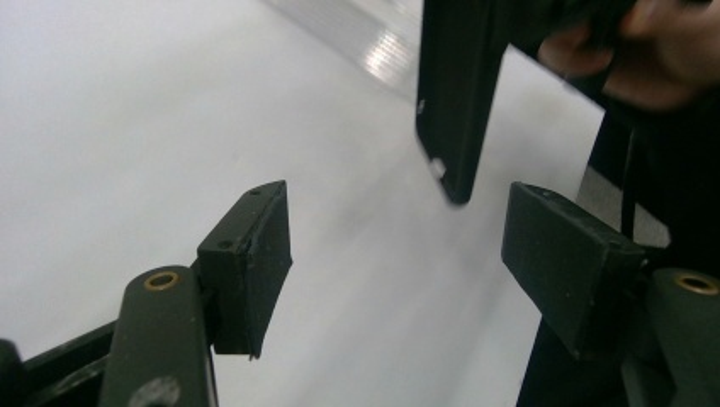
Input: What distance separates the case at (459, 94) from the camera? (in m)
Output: It's about 0.167 m away.
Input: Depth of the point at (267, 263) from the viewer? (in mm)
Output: About 86 mm.
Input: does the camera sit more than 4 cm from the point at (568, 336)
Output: yep
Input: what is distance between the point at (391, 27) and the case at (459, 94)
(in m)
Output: The distance is about 0.293 m.
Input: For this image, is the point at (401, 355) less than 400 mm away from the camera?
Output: yep
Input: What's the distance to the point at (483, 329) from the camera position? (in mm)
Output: 255 mm or so.
